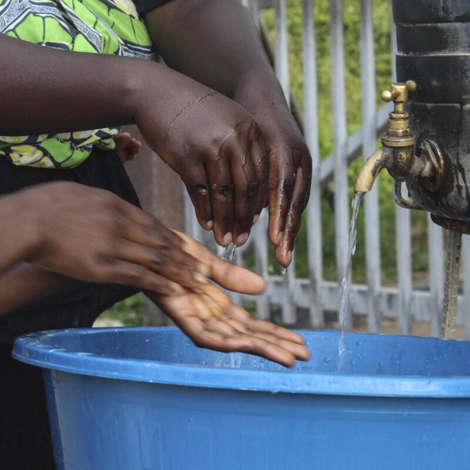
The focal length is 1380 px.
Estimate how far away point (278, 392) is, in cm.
102.9
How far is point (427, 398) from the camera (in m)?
1.03
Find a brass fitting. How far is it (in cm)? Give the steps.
Pixel: (398, 147)
Endpoints: (394, 178), (408, 80)
Apparent size = √((408 - 394)² + (178 - 80)²) = 99 px
True size ≈ 9.5 cm
Distance from the camera = focal length · true size / apparent size = 1380 · 9.5 / 99 = 132.4 cm
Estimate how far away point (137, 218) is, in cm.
103.6
